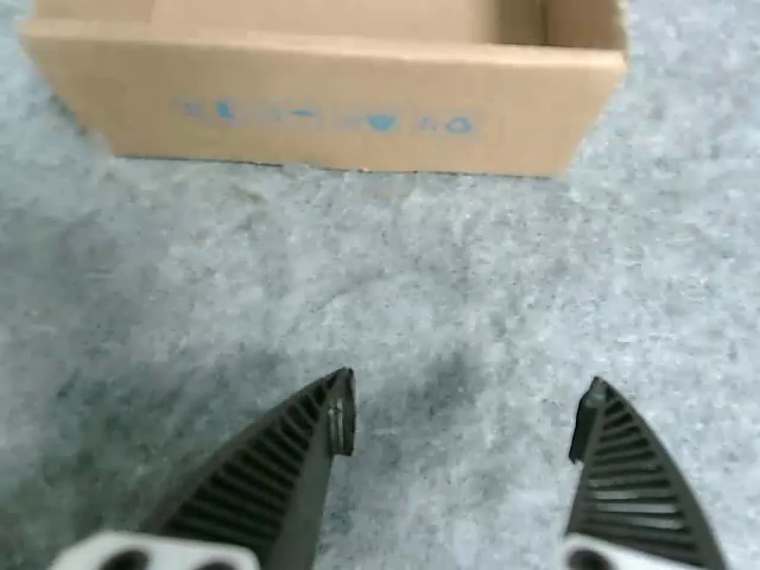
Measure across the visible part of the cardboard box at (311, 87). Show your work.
Real size ≈ 14.6 cm
Endpoints: (54, 87), (613, 87)
Size in the image = 613 - 54 = 559 px
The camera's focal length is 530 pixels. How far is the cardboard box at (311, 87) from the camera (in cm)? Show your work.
Distance from the camera = focal length · real size / size in the image = 530 · 14.6 / 559 = 13.8 cm
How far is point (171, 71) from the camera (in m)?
0.14
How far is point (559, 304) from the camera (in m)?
0.16
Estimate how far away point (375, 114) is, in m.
0.15
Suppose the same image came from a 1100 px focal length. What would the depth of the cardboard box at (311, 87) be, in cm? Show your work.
Distance from the camera = focal length · real size / size in the image = 1100 · 14.6 / 559 = 28.7 cm
